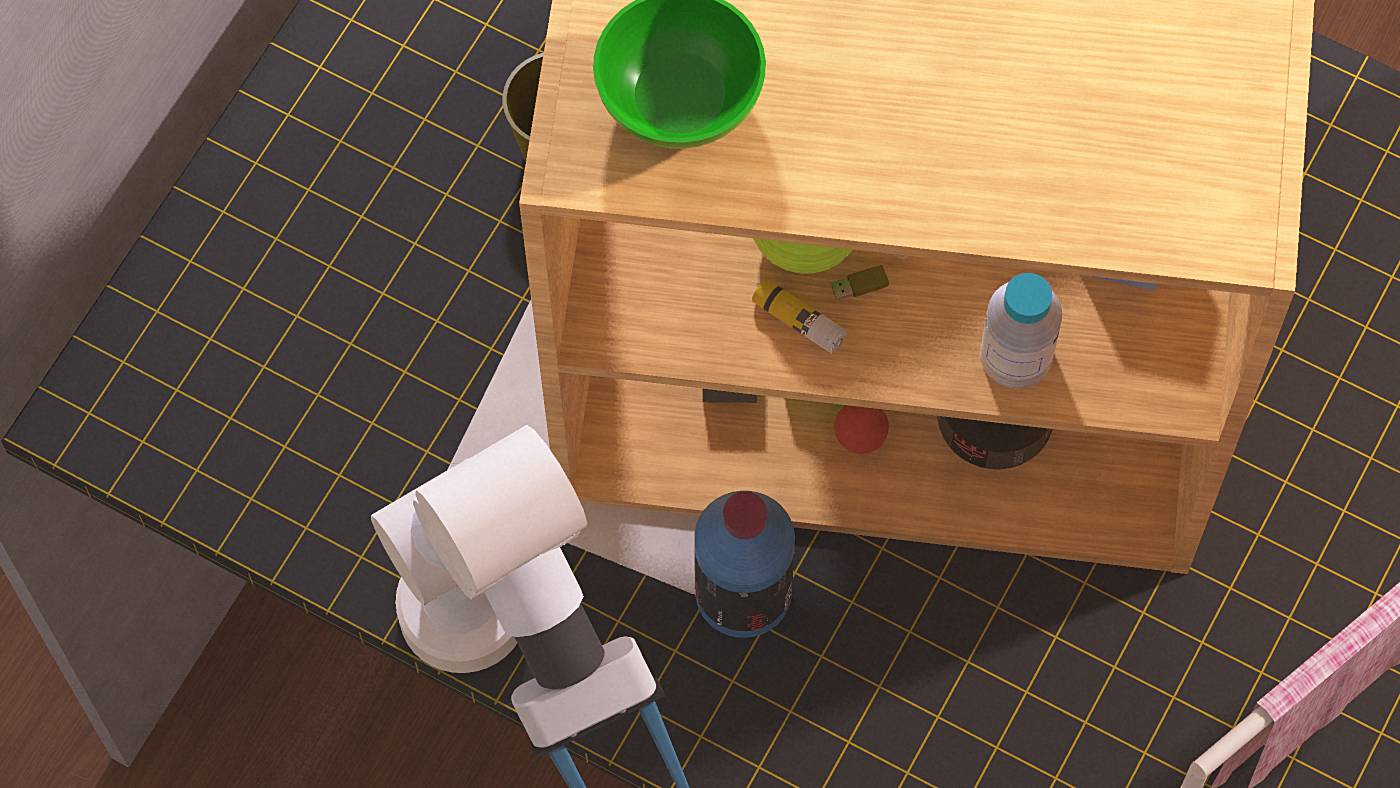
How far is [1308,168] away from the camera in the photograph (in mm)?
2610

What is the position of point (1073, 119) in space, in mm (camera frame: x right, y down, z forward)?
(225, -166, 2066)

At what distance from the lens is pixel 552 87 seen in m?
2.08

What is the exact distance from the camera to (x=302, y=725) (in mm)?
3405

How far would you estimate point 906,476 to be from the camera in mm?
2501

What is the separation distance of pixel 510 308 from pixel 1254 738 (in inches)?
26.73

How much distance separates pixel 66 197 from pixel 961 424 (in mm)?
698

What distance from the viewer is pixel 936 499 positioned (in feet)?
8.18

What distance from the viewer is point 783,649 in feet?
8.09

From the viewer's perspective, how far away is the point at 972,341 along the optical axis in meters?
2.28

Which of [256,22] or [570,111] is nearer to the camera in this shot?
[570,111]

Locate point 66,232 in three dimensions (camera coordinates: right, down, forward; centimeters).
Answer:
(-48.3, -12.3, 261.1)

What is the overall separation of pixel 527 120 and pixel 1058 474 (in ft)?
1.59

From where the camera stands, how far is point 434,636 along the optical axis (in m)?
2.43

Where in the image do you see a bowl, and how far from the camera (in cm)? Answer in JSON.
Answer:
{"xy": [679, 70], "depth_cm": 207.5}

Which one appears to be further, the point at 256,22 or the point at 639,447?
the point at 256,22

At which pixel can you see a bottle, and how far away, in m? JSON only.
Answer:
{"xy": [1021, 331], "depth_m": 2.192}

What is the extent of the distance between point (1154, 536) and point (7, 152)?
2.852 feet
